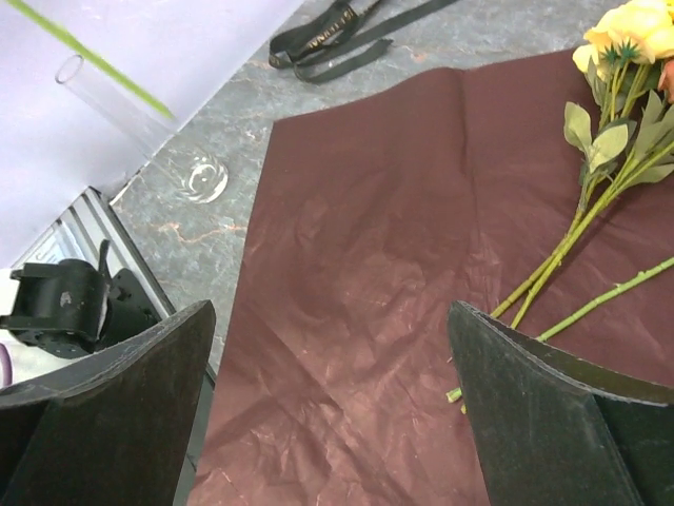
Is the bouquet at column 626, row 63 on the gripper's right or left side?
right
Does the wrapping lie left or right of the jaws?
right
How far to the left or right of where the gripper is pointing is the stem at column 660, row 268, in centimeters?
right 26.0cm
